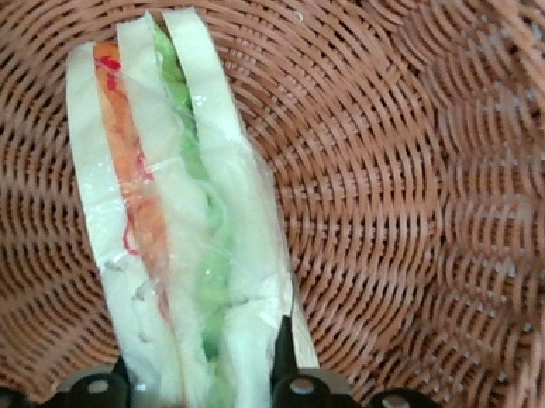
the spot at pixel [272, 384] distance from the spot at pixel [279, 144] (centimetres): 11
the sandwich located at [169, 203] distance to camera (centimetres): 13
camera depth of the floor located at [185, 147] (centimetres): No floor in view
